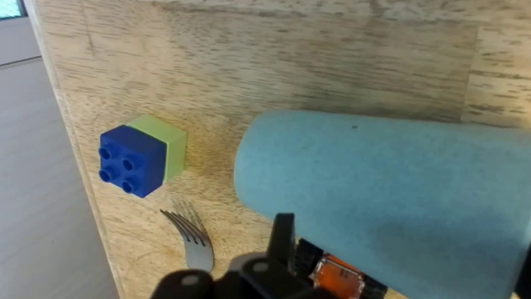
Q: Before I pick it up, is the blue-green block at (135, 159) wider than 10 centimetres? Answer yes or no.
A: no
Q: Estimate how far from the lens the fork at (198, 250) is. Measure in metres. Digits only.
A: 0.306
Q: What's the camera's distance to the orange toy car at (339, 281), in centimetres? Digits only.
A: 21.7
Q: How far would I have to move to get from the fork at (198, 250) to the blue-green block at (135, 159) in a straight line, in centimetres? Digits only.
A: 9.7
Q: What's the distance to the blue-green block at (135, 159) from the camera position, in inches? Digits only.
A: 9.2
